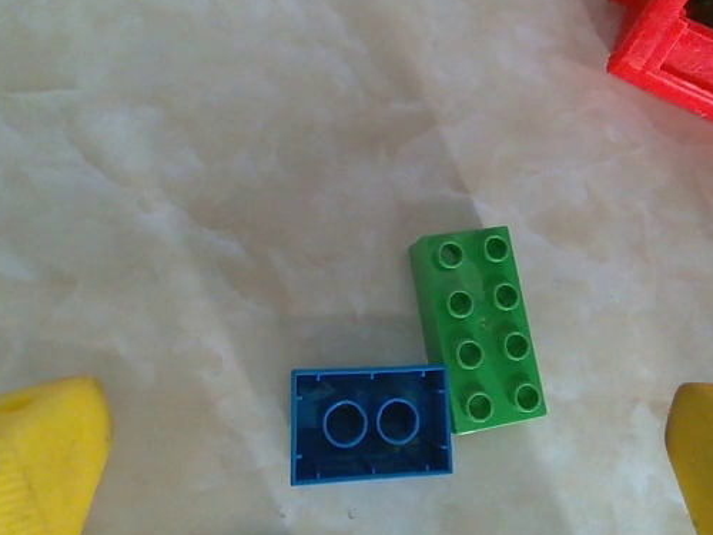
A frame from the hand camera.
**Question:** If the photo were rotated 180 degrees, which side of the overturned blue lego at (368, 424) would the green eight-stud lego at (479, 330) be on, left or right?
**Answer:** left

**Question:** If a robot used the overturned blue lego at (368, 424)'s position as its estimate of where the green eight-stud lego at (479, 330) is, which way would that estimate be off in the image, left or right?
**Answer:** left

